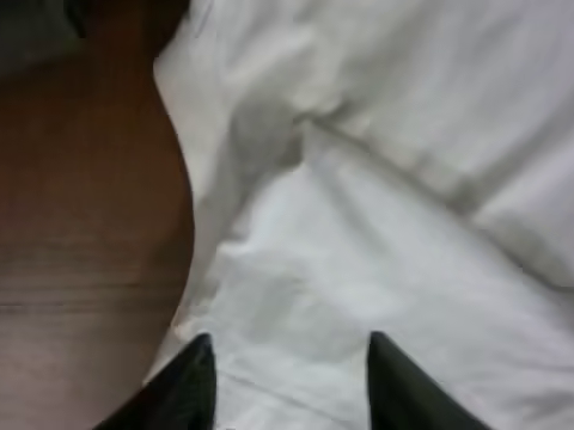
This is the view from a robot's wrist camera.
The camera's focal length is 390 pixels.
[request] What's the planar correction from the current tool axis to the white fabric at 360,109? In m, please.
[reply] 0.028 m right, 0.041 m up
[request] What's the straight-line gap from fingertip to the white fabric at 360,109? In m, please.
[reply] 0.105 m
